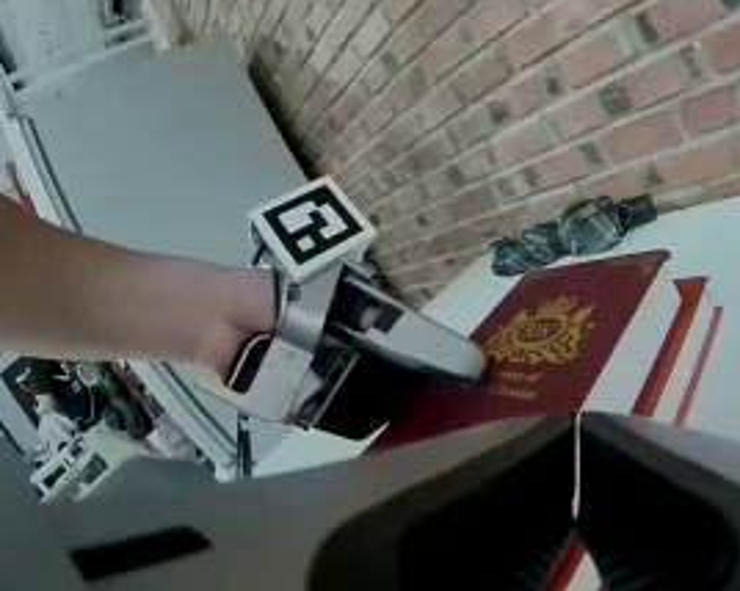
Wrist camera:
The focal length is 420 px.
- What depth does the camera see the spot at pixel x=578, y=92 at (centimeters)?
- 44.3 centimetres.
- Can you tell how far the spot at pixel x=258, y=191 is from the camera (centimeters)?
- 104.0 centimetres.
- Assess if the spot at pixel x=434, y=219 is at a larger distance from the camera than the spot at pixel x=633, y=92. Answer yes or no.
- Yes.
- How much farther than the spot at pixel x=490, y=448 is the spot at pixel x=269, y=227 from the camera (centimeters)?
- 20.7 centimetres.
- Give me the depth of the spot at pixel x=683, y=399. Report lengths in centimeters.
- 21.2 centimetres.
